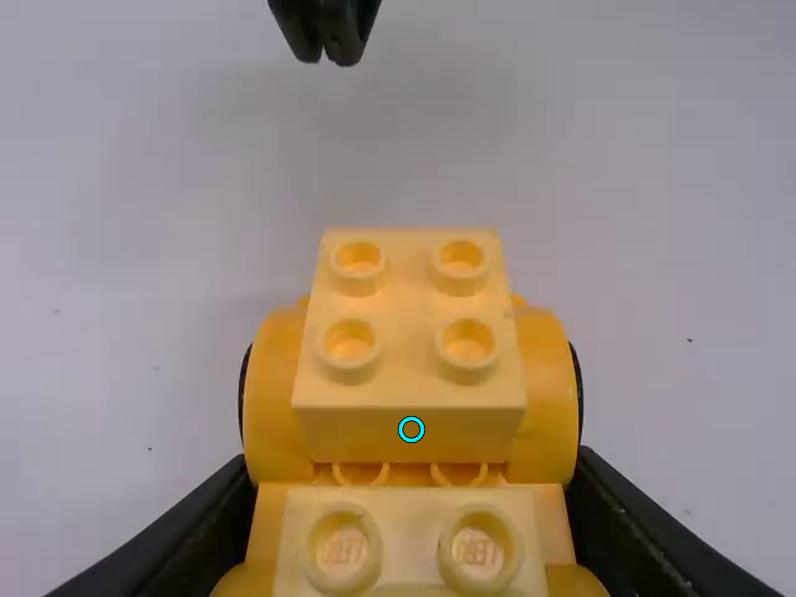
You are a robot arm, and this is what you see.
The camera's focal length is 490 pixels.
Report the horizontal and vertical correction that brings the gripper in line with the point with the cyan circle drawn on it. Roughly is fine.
Correction is 0.00 m left and 0.03 m up.
